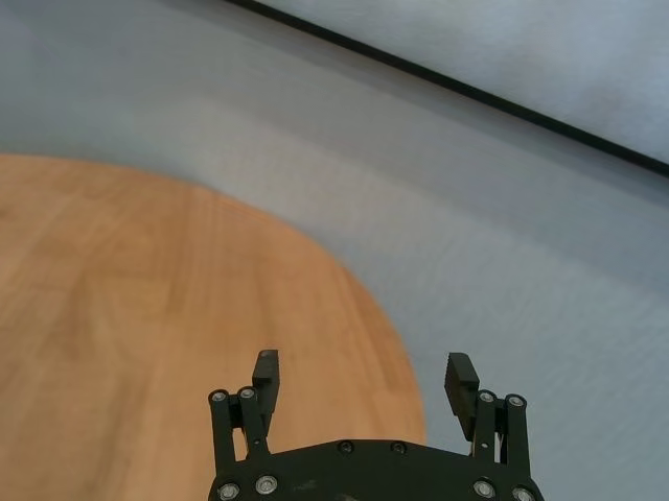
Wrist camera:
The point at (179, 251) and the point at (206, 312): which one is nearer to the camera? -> the point at (206, 312)
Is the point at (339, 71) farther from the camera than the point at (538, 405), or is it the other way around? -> the point at (538, 405)
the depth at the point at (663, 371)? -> 20.3 inches
